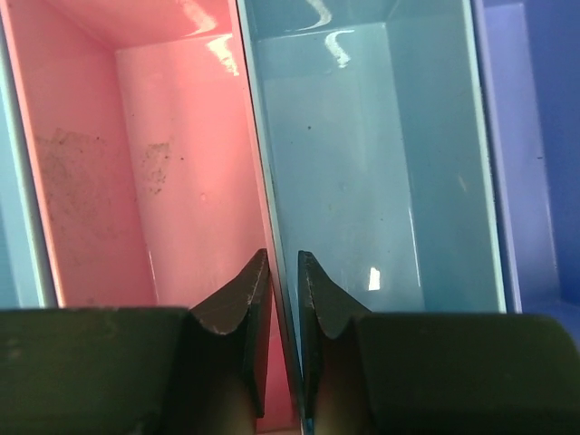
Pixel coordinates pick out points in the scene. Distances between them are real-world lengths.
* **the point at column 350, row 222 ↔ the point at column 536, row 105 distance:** 11.8 cm
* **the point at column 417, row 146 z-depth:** 18.7 cm
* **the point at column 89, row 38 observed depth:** 16.9 cm
